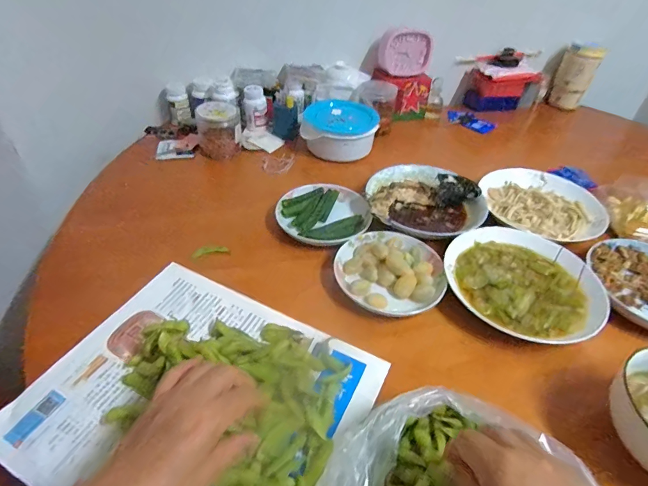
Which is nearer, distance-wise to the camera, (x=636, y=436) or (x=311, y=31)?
(x=636, y=436)

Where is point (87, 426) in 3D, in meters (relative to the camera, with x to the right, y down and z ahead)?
(-0.239, 0.185, 0.403)

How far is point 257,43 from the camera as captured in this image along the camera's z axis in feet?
3.373

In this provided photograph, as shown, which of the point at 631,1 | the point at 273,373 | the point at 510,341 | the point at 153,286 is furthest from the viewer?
the point at 631,1

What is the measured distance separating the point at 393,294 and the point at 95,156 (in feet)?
2.597

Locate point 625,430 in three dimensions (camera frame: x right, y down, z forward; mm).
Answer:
(291, 181, 385)

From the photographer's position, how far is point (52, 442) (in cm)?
39.1

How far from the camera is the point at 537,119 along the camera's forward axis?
3.700 feet

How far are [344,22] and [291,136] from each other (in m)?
0.451

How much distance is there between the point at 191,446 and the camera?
0.313m

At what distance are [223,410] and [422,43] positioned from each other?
0.886m

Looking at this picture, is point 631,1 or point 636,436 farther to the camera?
point 631,1

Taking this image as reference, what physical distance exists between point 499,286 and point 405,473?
11.37 inches

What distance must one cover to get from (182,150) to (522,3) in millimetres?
993

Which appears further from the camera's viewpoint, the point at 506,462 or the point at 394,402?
the point at 394,402

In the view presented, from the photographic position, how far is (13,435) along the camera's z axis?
1.301 ft

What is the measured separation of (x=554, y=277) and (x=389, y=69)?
62.1 cm

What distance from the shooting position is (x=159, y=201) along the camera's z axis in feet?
2.291

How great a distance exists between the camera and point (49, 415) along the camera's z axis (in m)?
0.413

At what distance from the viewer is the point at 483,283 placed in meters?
0.544

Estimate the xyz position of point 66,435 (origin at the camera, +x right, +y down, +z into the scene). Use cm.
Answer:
(-25.7, 19.1, 39.7)

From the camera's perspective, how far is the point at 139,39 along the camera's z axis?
0.809 m

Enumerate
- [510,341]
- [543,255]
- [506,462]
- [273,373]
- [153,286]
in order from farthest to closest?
[543,255] → [153,286] → [510,341] → [273,373] → [506,462]
